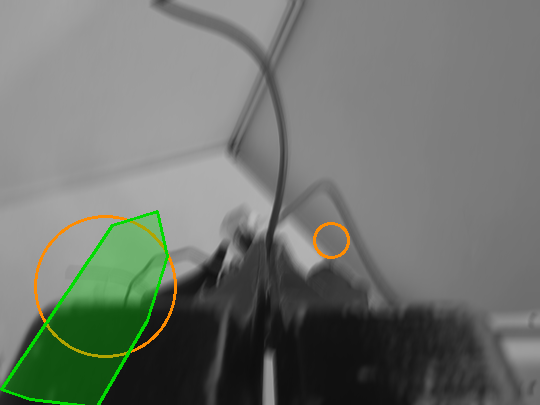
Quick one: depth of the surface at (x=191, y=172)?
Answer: It's roughly 85.3 cm from the lens.
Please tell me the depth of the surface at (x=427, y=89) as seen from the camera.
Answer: The camera is 66.2 cm from the surface at (x=427, y=89).
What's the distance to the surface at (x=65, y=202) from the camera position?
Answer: Its depth is about 64.2 cm.
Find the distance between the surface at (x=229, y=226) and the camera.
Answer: Depth: 32.1 cm.
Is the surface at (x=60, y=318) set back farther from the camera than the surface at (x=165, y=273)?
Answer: No.
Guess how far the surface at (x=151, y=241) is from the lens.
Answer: 66.6 cm, roughly.
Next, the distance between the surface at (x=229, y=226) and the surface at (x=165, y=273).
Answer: roughly 36.9 cm
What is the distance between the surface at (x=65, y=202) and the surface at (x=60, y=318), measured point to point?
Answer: I get 72.1 cm.
